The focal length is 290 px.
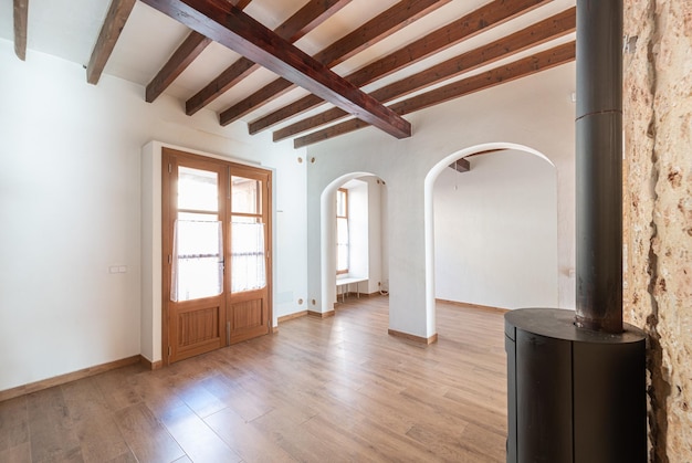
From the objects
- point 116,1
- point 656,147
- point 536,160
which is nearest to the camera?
point 656,147

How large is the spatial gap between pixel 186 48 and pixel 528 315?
11.5 ft

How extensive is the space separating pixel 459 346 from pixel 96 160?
5.09 metres

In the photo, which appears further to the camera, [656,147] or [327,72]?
[327,72]

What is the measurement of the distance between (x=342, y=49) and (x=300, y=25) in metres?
0.48

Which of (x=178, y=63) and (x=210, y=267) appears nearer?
(x=178, y=63)

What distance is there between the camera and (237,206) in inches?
168

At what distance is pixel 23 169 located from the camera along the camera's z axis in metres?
2.89

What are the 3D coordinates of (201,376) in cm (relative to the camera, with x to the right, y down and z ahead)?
(-160, 160, 320)

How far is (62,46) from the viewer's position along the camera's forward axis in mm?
2914

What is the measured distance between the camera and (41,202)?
2.97 meters

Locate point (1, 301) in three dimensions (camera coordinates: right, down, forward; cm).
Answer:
(-330, 67, 276)

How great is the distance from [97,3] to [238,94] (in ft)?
5.31

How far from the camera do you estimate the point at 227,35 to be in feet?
7.01

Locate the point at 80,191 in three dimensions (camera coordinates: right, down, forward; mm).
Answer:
(-2956, -443, 3211)

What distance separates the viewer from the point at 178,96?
395cm

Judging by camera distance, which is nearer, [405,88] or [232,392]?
[232,392]

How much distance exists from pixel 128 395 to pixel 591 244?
12.6ft

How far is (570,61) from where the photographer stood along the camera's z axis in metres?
2.77

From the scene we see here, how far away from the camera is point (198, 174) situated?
3.88m

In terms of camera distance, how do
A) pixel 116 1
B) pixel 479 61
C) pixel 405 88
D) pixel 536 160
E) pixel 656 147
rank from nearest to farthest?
1. pixel 656 147
2. pixel 116 1
3. pixel 479 61
4. pixel 405 88
5. pixel 536 160

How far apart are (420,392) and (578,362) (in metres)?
2.08

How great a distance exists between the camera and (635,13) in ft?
3.73
